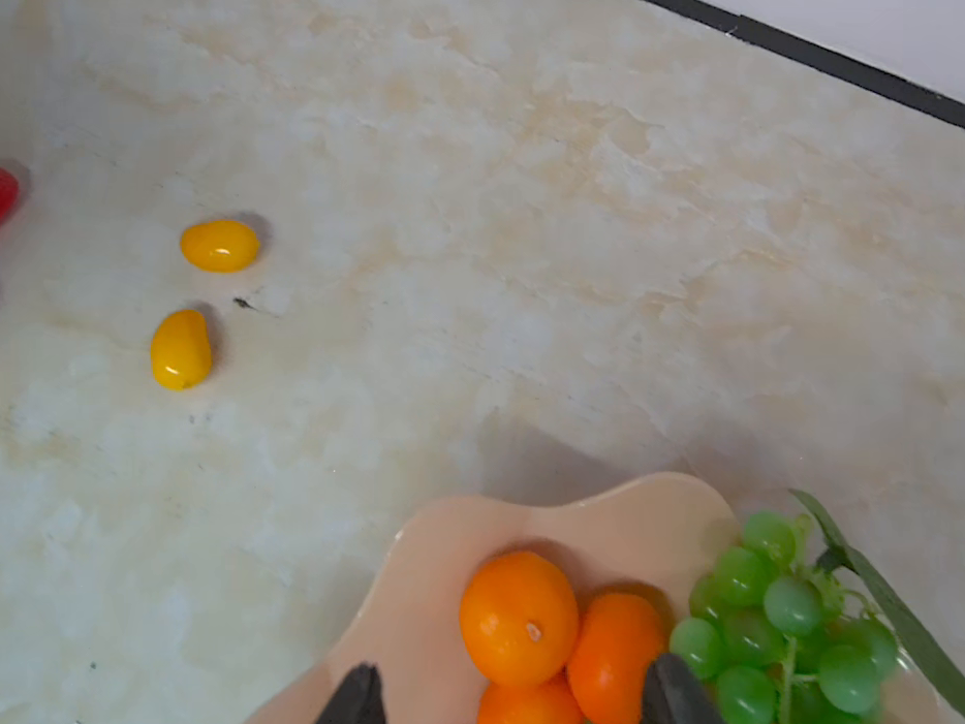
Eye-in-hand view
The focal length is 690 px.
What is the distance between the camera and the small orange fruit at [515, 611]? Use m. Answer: 0.248 m
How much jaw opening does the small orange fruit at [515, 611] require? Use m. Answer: 0.043 m
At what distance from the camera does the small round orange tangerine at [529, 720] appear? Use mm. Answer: 253 mm
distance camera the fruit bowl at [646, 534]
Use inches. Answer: 10.6 in
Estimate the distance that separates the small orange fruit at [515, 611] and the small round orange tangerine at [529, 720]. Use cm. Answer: 4.0 cm
